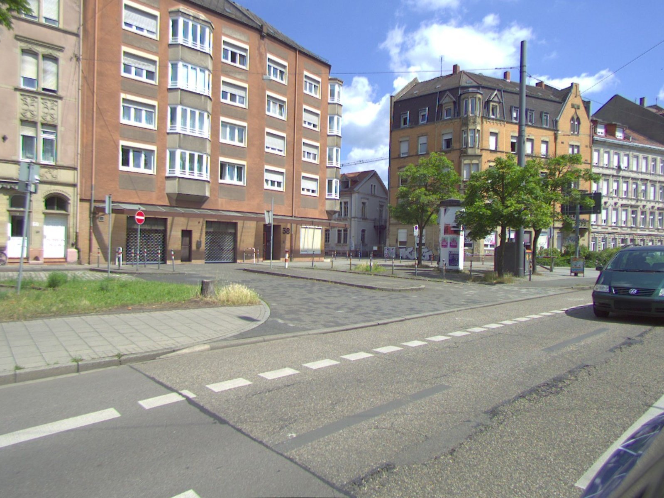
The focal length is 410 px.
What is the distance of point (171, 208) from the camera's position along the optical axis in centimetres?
2528

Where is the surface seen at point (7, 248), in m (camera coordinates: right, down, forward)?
(-16.62, -0.03, 19.88)

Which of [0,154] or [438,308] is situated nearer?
[438,308]

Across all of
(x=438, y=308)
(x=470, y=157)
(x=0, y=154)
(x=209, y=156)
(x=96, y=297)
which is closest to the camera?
(x=96, y=297)

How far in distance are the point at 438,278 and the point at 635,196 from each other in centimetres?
4932

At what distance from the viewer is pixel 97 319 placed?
7.26 meters

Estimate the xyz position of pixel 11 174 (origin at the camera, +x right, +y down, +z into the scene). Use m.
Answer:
(-16.35, -3.66, 19.81)

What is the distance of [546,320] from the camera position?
9.48 metres

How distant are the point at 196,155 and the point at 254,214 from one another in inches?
218

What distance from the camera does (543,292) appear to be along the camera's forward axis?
16.3m

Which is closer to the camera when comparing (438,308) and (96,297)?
(96,297)

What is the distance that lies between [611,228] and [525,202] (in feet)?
142

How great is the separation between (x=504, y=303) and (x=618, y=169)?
52.2 m

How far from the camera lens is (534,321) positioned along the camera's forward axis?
9326 mm

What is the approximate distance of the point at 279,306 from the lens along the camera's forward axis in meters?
10.4

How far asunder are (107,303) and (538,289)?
15673 mm

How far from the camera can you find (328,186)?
38433mm

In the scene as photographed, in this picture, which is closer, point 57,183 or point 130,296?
point 130,296

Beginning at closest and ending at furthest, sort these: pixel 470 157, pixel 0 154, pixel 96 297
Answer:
pixel 96 297
pixel 0 154
pixel 470 157

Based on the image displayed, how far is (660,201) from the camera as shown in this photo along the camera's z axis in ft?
189

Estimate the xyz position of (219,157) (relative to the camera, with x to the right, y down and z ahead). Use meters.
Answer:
(-7.71, -6.03, 27.58)

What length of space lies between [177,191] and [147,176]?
1.96 meters

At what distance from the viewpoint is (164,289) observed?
11.4m
